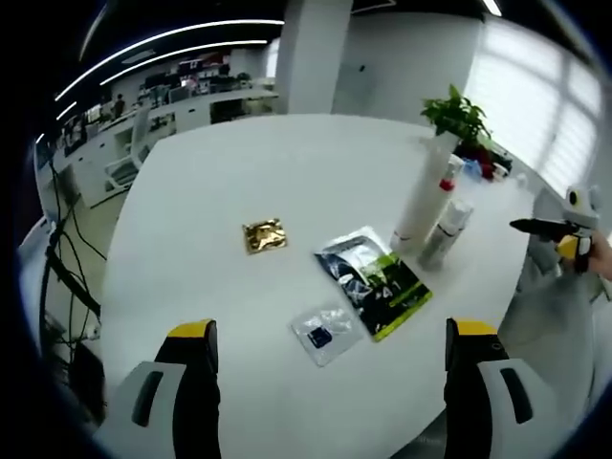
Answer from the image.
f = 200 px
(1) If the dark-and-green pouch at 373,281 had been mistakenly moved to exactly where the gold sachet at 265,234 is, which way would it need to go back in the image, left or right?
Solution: right
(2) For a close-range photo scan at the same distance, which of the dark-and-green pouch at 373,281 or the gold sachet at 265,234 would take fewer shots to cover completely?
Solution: the gold sachet
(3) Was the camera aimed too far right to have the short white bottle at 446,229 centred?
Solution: no
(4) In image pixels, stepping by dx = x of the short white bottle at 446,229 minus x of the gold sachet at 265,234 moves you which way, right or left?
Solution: right
